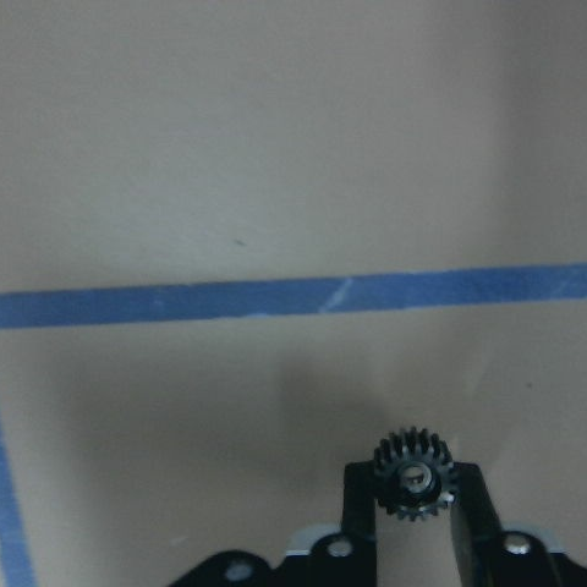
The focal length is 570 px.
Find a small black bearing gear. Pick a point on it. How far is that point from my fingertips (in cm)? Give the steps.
Where the fingertips would meet: pixel (411, 499), depth ≈ 16.0 cm
Small black bearing gear: pixel (411, 464), depth ≈ 14.9 cm
Ahead = object depth - fingertip depth = 14.9 - 16.0 = -1.1 cm
Right of the fingertips ≈ -0.1 cm
Down from the fingertips ≈ -1.3 cm
Straight-line distance = sqrt(ahead^2 + right^2 + down^2) = sqrt((-1.1)^2 + (-0.1)^2 + (-1.3)^2) = 1.7 cm
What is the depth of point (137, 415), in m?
0.16
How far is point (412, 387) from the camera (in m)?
0.16
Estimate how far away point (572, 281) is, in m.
0.16
